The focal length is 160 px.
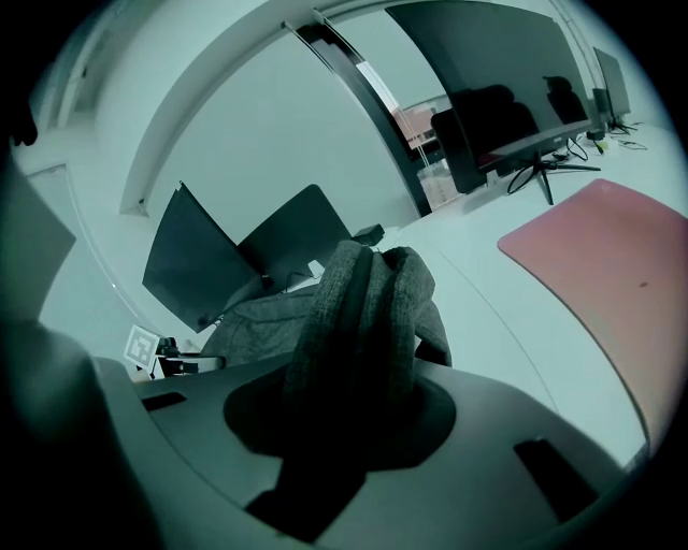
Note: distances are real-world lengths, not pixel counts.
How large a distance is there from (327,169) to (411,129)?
15.99 inches

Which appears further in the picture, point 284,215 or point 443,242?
point 284,215

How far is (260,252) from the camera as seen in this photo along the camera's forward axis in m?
0.509

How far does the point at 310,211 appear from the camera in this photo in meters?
0.441

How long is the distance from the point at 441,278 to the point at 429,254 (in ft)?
0.276

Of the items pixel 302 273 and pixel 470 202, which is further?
pixel 302 273

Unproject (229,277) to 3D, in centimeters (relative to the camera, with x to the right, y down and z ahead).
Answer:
(-33.2, 1.5, 41.5)

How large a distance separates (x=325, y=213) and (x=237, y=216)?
1.572ft

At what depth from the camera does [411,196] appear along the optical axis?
60.5 cm

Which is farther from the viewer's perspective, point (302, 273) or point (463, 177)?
point (302, 273)

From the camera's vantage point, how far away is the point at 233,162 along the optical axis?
52.3cm

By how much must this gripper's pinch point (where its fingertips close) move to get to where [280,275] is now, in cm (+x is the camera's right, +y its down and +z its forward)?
(-22.3, -4.2, 45.5)

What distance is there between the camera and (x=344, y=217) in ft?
2.089

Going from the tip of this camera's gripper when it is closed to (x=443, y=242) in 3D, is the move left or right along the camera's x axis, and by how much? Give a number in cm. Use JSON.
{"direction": "right", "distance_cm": 22.0}

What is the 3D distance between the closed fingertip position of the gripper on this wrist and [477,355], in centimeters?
15.6

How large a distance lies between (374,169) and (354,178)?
0.085 metres

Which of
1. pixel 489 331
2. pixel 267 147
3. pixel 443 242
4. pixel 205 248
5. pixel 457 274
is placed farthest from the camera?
pixel 267 147

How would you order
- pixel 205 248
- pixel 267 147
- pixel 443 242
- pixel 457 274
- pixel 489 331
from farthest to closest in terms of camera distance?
1. pixel 267 147
2. pixel 205 248
3. pixel 443 242
4. pixel 457 274
5. pixel 489 331

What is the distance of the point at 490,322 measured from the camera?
148mm

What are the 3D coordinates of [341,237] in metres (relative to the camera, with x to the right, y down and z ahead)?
(-0.008, -0.105, 0.484)

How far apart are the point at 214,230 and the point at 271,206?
1.099 feet

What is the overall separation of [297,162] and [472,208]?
23.57 inches

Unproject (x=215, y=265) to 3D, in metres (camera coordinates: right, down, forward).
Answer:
(-0.363, -0.019, 0.390)

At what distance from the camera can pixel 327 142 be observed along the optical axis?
1.635 ft

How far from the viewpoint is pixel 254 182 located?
567 mm

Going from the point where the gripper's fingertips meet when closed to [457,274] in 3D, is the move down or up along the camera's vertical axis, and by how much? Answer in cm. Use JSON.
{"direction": "up", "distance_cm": 5.0}

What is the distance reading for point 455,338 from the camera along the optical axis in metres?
0.164
